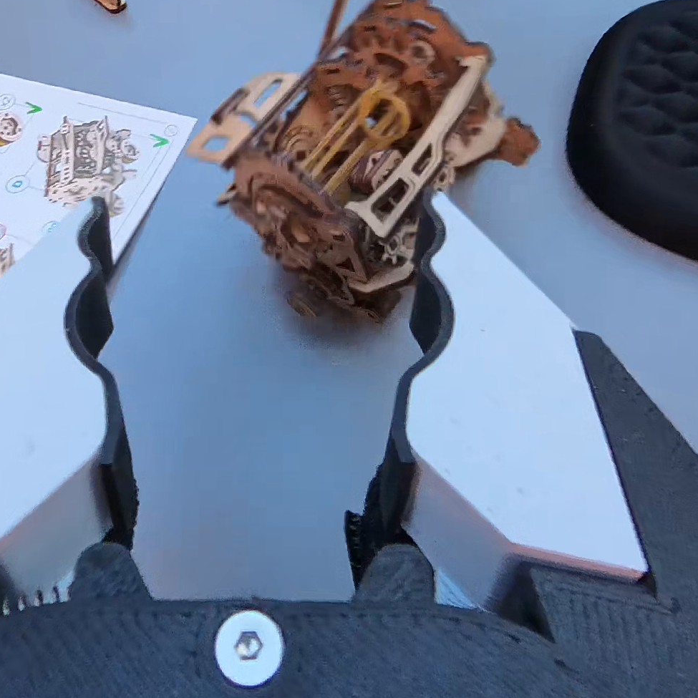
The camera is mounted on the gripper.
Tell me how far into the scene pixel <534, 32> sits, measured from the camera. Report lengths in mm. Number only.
262

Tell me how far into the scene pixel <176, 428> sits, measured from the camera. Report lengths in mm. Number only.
196

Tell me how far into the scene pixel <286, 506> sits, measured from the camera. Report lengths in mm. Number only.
190

